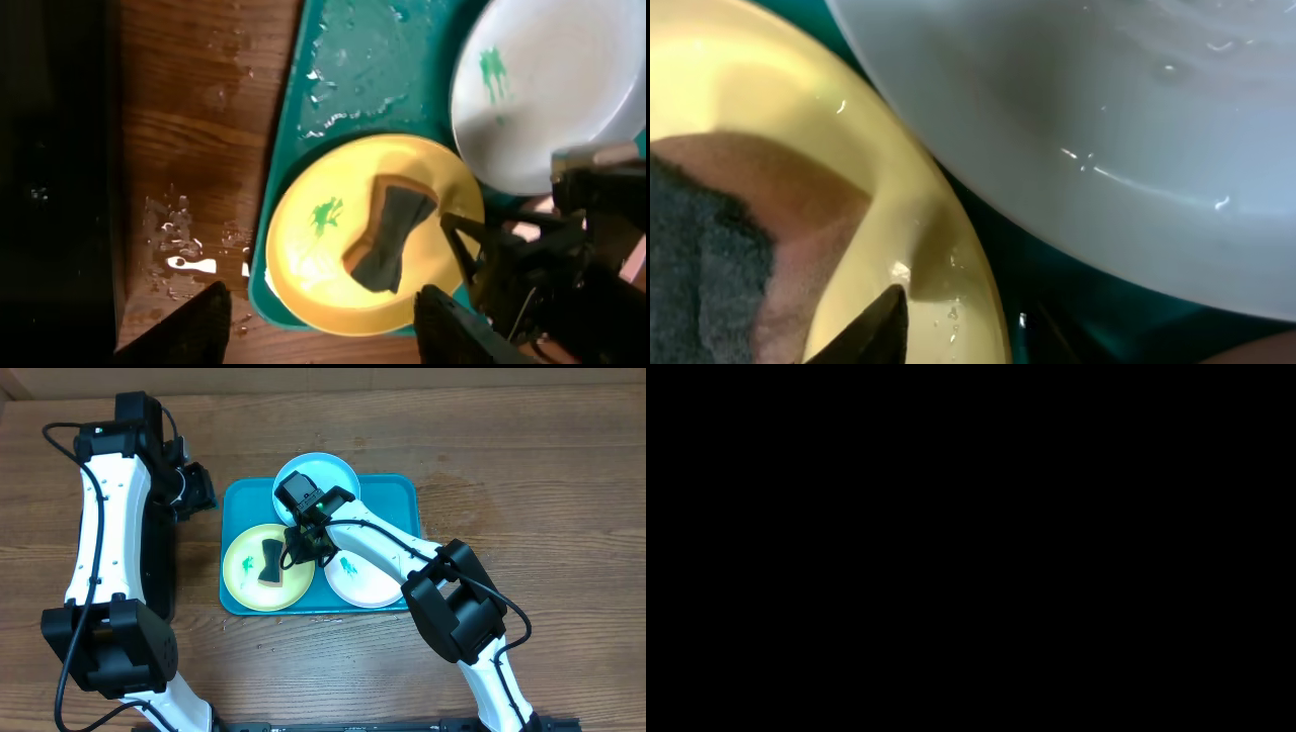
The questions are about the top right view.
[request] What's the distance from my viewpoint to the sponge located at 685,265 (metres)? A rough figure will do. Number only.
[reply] 0.08
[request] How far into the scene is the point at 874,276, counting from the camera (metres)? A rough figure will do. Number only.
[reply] 0.10
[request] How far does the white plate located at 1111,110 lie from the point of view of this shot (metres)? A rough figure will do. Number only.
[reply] 0.08
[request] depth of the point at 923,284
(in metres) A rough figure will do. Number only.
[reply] 0.10
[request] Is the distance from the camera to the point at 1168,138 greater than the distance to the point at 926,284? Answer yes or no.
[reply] no
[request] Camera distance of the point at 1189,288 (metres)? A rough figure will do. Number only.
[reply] 0.08
